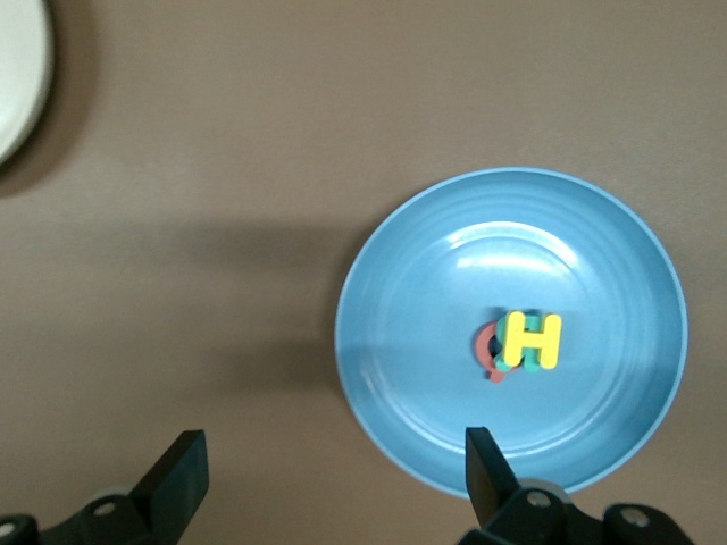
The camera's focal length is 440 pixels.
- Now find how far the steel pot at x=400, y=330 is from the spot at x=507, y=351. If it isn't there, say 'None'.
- None
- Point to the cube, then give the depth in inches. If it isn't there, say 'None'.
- None
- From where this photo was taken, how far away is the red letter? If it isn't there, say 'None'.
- Approximately 10.5 inches.
